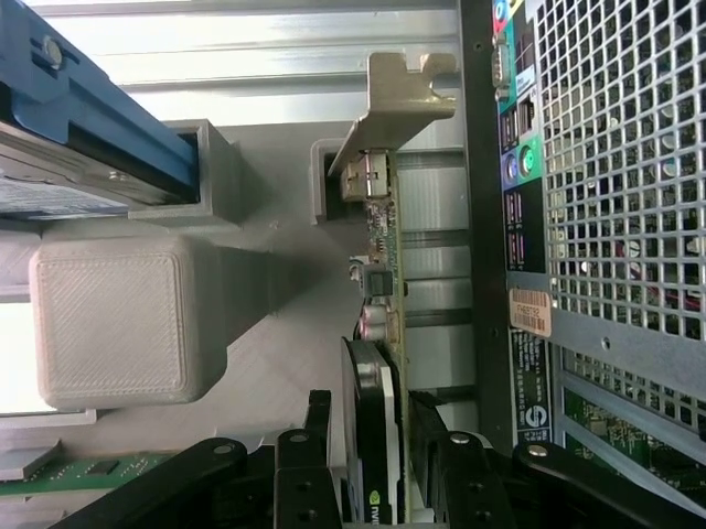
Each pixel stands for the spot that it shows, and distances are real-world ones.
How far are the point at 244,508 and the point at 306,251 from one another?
132 millimetres

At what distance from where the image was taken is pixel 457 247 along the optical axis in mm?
221

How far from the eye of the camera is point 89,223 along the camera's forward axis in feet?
0.672

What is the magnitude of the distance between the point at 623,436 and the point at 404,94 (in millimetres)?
202

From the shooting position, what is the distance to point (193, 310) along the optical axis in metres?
0.073

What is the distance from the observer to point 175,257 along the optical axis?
72 mm

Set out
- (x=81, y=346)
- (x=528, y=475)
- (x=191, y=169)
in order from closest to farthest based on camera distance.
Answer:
(x=81, y=346) → (x=528, y=475) → (x=191, y=169)

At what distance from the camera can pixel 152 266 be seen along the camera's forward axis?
0.232 ft

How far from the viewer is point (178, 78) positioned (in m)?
0.214

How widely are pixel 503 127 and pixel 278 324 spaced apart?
13.9 cm

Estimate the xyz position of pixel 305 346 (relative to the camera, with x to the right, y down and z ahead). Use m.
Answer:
(-0.023, 0.038, 0.213)

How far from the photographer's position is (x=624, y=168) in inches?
4.62

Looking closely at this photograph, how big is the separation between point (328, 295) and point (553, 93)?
127 mm

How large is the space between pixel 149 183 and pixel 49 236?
103mm

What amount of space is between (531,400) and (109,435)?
20.3 cm

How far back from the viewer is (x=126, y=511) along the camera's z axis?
0.077 meters

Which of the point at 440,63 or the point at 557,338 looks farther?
the point at 557,338

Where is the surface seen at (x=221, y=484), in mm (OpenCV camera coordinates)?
(-28, 46, 93)

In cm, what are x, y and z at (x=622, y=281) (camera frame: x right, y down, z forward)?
(7.6, 0.3, 12.1)

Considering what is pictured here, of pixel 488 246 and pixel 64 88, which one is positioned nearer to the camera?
pixel 64 88

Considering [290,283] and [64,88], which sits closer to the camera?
[64,88]

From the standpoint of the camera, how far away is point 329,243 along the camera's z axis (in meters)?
0.212

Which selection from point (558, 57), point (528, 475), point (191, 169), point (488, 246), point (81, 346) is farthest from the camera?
point (488, 246)
